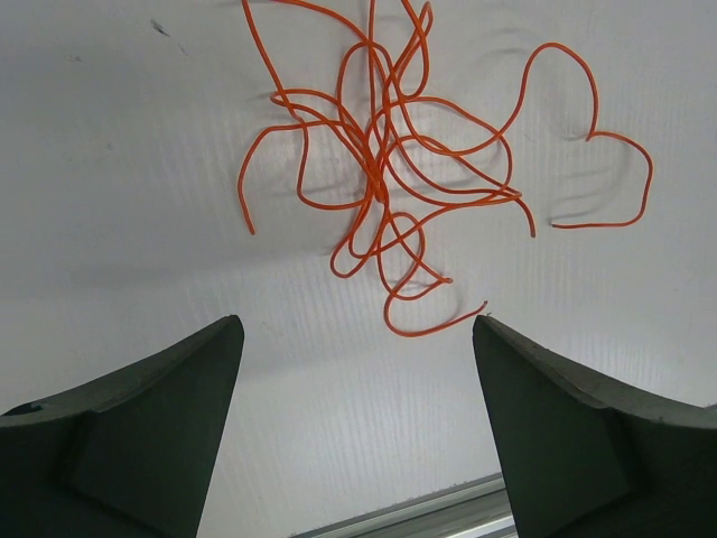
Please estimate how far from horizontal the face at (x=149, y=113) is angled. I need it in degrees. 0
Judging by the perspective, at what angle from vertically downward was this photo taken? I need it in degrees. 22
